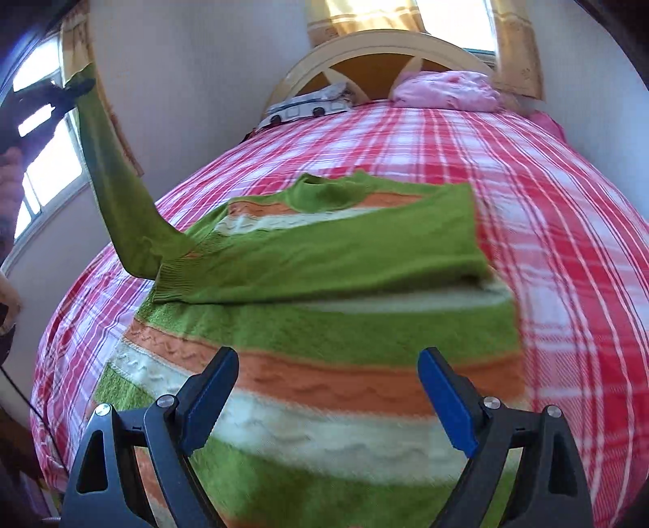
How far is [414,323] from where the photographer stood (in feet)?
0.54

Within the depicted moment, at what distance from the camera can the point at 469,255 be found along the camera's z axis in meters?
0.19

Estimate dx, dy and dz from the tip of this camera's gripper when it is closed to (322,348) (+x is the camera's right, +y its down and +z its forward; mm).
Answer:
(-4, 10, 37)

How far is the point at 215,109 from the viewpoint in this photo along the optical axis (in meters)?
1.65

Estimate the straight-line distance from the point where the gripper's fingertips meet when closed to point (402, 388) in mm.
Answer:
52

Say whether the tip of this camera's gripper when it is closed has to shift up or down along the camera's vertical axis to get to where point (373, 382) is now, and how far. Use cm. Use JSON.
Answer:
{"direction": "down", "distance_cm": 2.6}

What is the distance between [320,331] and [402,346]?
0.06 m

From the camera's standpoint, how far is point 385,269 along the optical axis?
20.5 centimetres

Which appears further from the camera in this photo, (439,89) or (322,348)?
(439,89)

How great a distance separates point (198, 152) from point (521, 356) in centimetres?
218.3

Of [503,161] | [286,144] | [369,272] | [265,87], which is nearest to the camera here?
[369,272]

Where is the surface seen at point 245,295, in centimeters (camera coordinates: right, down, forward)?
(-7.5, 1.4, 22.0)

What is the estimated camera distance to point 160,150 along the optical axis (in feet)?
4.27

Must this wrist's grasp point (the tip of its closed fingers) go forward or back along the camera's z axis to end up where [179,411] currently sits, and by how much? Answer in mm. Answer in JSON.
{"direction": "back", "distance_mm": 68}

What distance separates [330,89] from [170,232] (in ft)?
4.53

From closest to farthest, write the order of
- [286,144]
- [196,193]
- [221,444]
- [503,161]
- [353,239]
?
[221,444], [353,239], [503,161], [196,193], [286,144]

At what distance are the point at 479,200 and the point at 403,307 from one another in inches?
8.52

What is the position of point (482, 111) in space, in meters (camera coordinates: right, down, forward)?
(0.712, -0.766, 0.767)

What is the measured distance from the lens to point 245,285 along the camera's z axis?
234 mm

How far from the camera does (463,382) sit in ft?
0.25

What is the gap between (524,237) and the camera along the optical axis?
0.21 m

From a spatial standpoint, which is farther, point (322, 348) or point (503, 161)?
point (503, 161)

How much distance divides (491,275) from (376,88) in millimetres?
1616

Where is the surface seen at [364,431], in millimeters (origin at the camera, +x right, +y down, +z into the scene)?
(21, 84, 118)

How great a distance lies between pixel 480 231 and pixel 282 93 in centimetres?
180.4

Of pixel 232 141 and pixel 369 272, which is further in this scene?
pixel 232 141

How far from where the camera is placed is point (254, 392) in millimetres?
146
